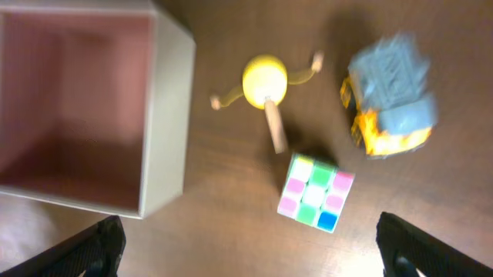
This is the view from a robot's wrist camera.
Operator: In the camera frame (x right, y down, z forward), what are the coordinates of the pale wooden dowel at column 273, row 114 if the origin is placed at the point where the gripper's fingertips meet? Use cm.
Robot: 3.3, -6.1, 18.7
